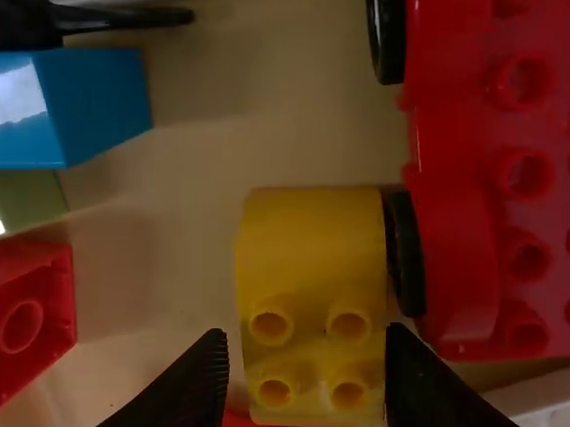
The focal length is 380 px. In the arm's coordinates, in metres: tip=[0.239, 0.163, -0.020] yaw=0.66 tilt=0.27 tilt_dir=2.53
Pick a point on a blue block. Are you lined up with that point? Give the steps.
Blue block: pixel (95, 104)
Going straight down, the gripper lands at: (306, 347)
Gap right in the picture ≈ -0.039 m
Gap up in the picture ≈ 0.058 m
Picture right, in the arm's axes = (cos(yaw), sin(yaw)) = (cos(0.66), sin(0.66)) = (0.790, 0.613)
Picture up, in the arm's axes = (-sin(yaw), cos(yaw)) = (-0.613, 0.790)
Move = gap right × picture right + gap up × picture up = -0.039 × (0.790, 0.613) + 0.058 × (-0.613, 0.790) = (-0.066, 0.022) m
New position = tip + move = (0.239, 0.163) + (-0.066, 0.022) = (0.173, 0.185) m
Distance to move = √((-0.066)² + 0.022²) = 0.070 m
Lined up (within 0.02 m)? 0.070 ≥ 0.02, so no
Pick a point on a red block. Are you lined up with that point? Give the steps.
Red block: pixel (21, 323)
Going straight down, the gripper lands at: (306, 347)
Gap right in the picture ≈ -0.073 m
Gap up in the picture ≈ 0.005 m
Picture right, in the arm's axes = (cos(yaw), sin(yaw)) = (cos(0.66), sin(0.66)) = (0.790, 0.613)
Picture up, in the arm's axes = (-sin(yaw), cos(yaw)) = (-0.613, 0.790)
Move = gap right × picture right + gap up × picture up = -0.073 × (0.790, 0.613) + 0.005 × (-0.613, 0.790) = (-0.061, -0.041) m
New position = tip + move = (0.239, 0.163) + (-0.061, -0.041) = (0.178, 0.122) m
Distance to move = √((-0.061)² + (-0.041)²) = 0.073 m
Lined up (within 0.02 m)? 0.073 ≥ 0.02, so no
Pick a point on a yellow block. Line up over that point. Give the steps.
Yellow block: pixel (310, 265)
Going straight down, the gripper lands at: (306, 347)
Gap right in the picture ≈ 0.002 m
Gap up in the picture ≈ 0.026 m
Picture right, in the arm's axes = (cos(yaw), sin(yaw)) = (cos(0.66), sin(0.66)) = (0.790, 0.613)
Picture up, in the arm's axes = (-sin(yaw), cos(yaw)) = (-0.613, 0.790)
Move = gap right × picture right + gap up × picture up = 0.002 × (0.790, 0.613) + 0.026 × (-0.613, 0.790) = (-0.014, 0.022) m
New position = tip + move = (0.239, 0.163) + (-0.014, 0.022) = (0.225, 0.185) m
Distance to move = √((-0.014)² + 0.022²) = 0.026 m
Lined up before moving (within 0.02 m)? 0.026 ≥ 0.02, so no
